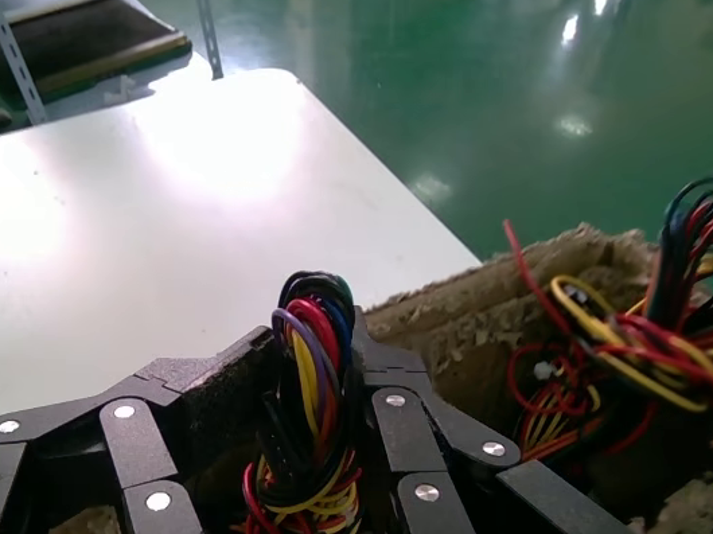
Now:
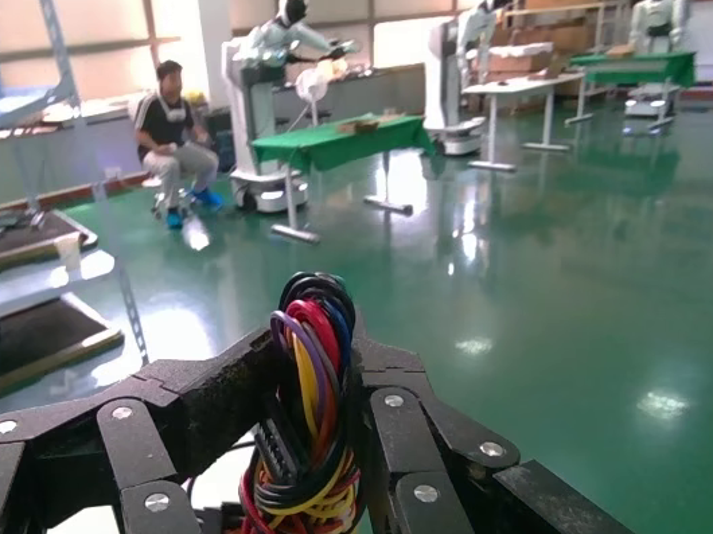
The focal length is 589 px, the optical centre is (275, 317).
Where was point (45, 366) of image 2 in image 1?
[98, 70]
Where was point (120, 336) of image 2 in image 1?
[186, 43]
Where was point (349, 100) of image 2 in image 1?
out of view
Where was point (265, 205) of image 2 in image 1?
out of view
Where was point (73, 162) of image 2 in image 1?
out of view
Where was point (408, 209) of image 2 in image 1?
out of view
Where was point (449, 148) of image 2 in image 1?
out of view
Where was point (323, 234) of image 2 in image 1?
out of view
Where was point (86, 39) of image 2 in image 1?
out of view
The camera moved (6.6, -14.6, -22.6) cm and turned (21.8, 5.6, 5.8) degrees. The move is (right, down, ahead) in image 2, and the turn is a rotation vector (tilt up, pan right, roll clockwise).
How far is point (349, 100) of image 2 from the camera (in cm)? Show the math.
Match in image 1: out of view, so can't triangulate
Estimated depth ≈ 633.0 cm
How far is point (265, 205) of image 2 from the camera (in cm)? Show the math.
Match in image 1: out of view, so can't triangulate
Estimated depth ≈ 480.3 cm
